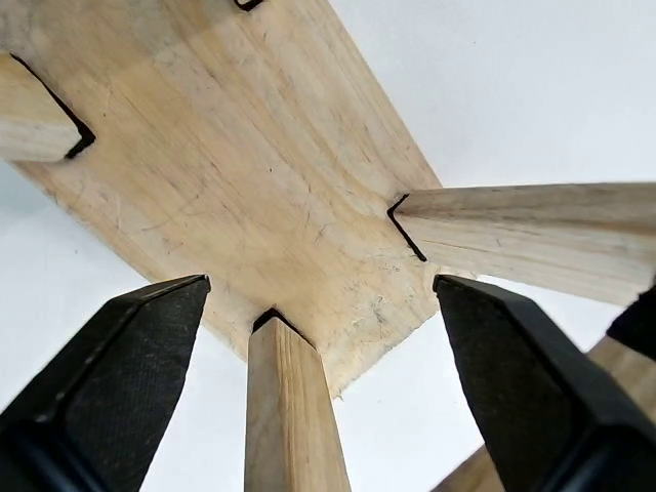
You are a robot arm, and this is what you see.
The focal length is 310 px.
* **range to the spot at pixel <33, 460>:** 0.101 meters
